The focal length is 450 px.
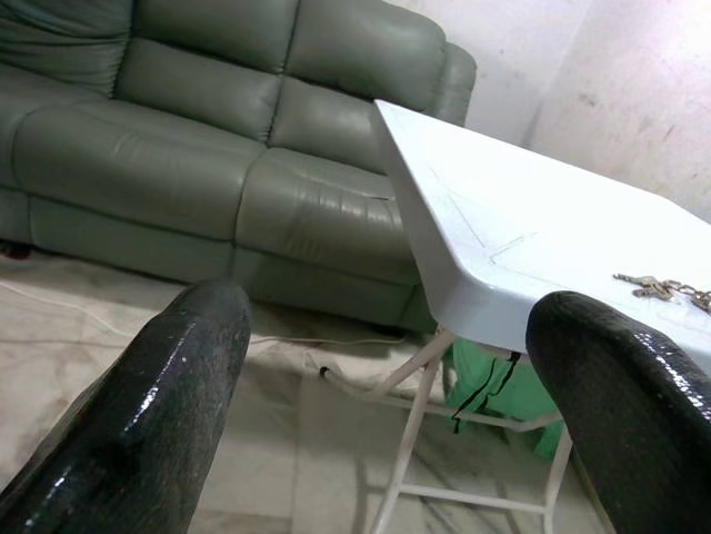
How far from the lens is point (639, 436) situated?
66 millimetres

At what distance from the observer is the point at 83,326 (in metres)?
1.03

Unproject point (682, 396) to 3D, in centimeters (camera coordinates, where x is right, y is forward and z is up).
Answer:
(4.4, 6.2, -1.8)

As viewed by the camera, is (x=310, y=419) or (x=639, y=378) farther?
(x=310, y=419)

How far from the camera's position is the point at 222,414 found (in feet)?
0.27

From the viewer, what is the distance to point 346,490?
2.981ft

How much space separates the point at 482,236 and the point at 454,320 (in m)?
0.10

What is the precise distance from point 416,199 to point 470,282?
0.17 meters

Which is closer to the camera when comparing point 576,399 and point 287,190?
point 576,399

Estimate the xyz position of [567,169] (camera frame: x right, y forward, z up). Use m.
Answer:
(0.407, 0.898, 0.194)

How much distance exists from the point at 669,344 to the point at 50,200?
1233mm

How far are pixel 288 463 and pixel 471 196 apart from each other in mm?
695

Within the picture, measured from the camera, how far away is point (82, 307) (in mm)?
1071

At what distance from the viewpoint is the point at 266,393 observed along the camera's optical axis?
1036mm

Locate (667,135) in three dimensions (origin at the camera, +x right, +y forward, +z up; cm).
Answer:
(79.8, 118.2, 34.6)

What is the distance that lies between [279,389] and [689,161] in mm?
1137

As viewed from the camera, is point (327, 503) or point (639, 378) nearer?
point (639, 378)

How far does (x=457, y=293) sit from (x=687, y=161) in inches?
44.03

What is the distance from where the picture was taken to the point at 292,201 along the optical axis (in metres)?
1.06

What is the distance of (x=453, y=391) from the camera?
120.1 centimetres

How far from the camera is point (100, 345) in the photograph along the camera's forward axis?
100.1cm
